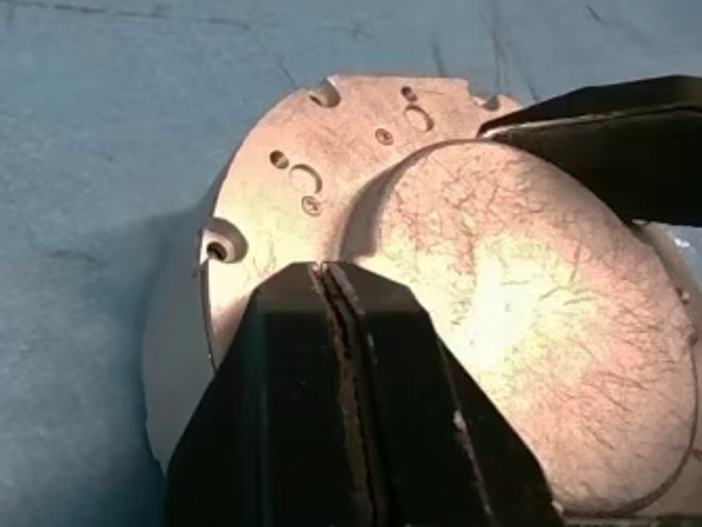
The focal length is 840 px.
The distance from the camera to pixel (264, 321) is 3.3in.
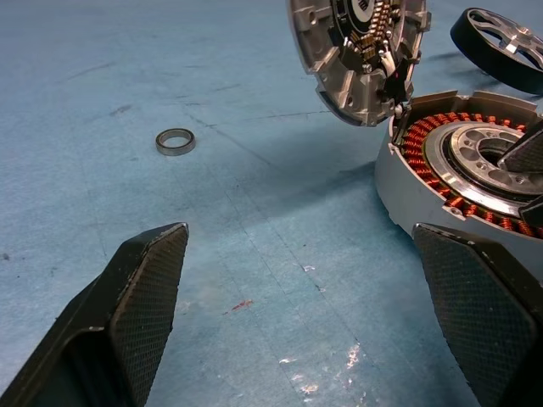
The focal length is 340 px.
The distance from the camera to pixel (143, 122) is 7.5in.
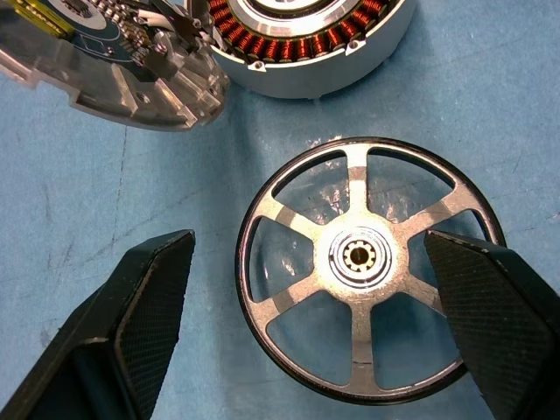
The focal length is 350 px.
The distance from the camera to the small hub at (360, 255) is 4.3in.
